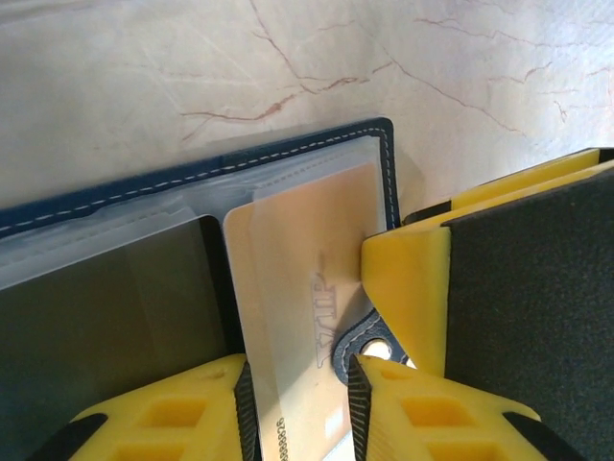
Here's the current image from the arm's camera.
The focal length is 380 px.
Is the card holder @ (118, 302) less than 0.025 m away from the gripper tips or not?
No.
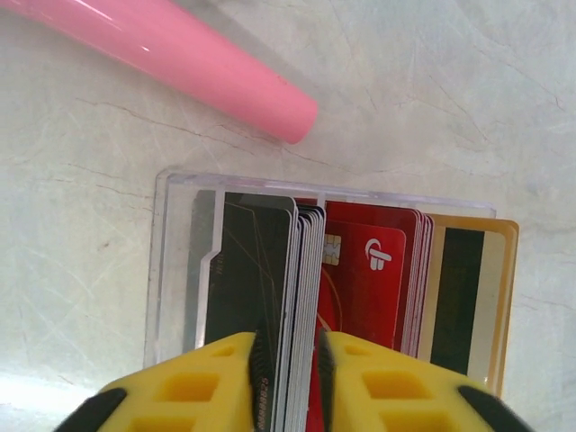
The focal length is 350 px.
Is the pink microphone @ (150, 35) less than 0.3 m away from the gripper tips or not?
Yes.
